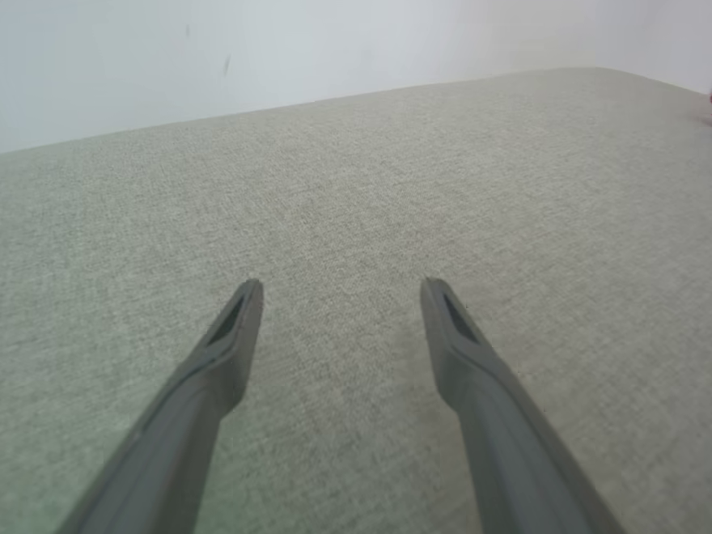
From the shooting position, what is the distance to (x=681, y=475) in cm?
9.4

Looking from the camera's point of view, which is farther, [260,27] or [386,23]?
[386,23]

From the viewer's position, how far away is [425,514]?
83 millimetres

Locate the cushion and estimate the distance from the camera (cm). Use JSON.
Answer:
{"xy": [336, 198], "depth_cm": 17.0}

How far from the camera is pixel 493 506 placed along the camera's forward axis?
63 mm

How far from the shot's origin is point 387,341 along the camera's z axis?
0.115m

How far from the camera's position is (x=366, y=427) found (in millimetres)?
95

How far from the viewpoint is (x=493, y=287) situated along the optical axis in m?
0.135

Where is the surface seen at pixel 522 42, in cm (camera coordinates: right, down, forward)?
(26.2, -35.3, 62.6)

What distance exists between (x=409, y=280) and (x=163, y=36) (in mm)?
406

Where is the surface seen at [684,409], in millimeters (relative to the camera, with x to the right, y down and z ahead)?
(91, 40, 107)

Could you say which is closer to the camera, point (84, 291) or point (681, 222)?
point (84, 291)

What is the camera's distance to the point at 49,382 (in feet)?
0.314

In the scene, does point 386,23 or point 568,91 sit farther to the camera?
point 386,23

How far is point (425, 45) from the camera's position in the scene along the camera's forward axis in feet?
1.790

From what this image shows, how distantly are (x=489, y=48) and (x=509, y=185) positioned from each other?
521 mm

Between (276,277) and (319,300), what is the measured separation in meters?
0.018

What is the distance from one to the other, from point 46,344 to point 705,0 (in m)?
1.192
